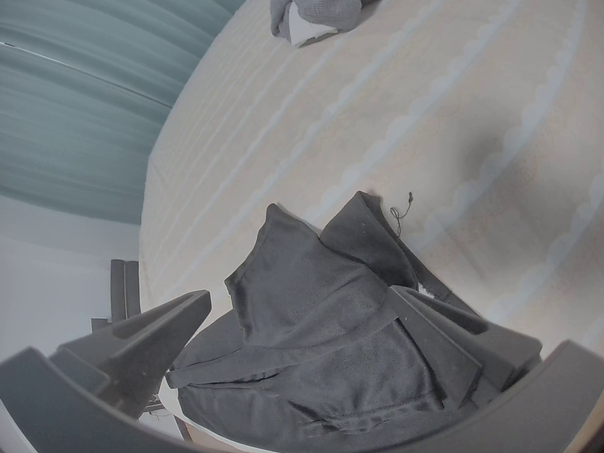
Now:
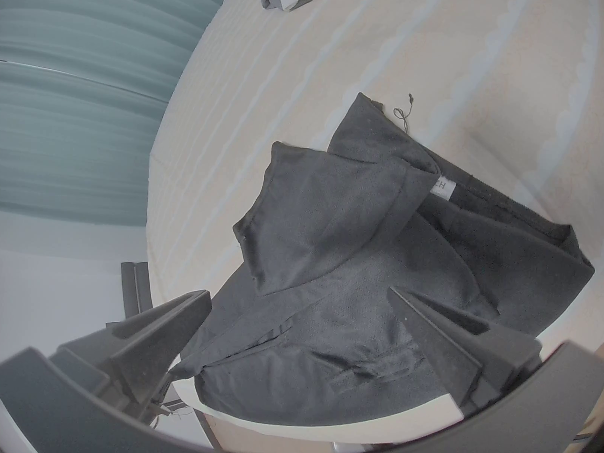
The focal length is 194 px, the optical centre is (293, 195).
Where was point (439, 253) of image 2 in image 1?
[404, 354]
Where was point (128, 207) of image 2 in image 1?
[122, 205]
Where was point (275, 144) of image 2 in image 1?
[271, 207]
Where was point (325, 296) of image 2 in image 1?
[304, 362]
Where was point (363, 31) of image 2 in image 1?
[373, 98]
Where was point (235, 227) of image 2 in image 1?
[227, 281]
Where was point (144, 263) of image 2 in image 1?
[135, 263]
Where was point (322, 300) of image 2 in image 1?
[301, 364]
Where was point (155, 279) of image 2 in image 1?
[146, 289]
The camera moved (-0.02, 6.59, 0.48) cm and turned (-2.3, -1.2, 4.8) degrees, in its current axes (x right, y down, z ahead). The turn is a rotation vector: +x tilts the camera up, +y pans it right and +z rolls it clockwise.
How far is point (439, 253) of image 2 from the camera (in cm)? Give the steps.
In image 1: (404, 354)
Lens distortion: too large to triangulate
Depth ≈ 10.1 cm
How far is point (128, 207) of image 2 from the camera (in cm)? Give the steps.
In image 1: (122, 205)
Lens distortion: too large to triangulate
Depth ≈ 174.7 cm
